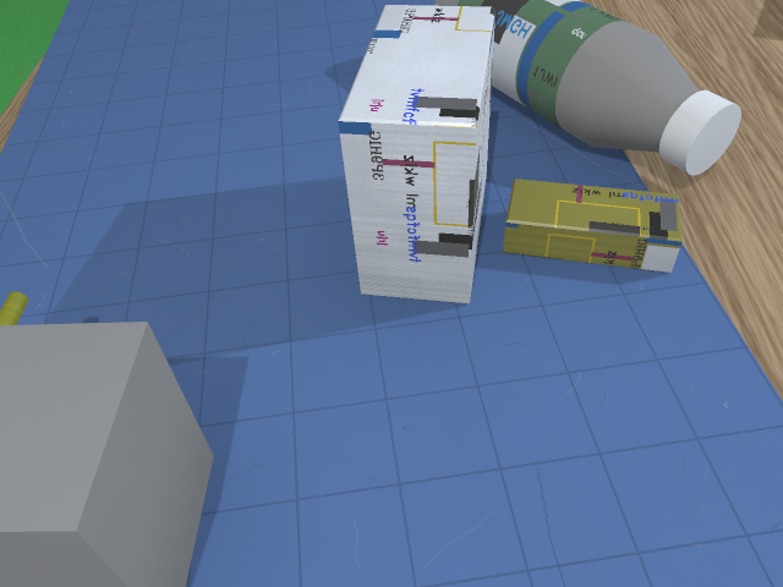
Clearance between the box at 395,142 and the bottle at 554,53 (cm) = 4
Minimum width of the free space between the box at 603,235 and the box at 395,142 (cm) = 1
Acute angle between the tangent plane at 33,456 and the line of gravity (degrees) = 90
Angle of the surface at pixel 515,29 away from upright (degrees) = 40
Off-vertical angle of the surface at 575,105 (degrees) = 4
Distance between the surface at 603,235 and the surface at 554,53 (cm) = 9
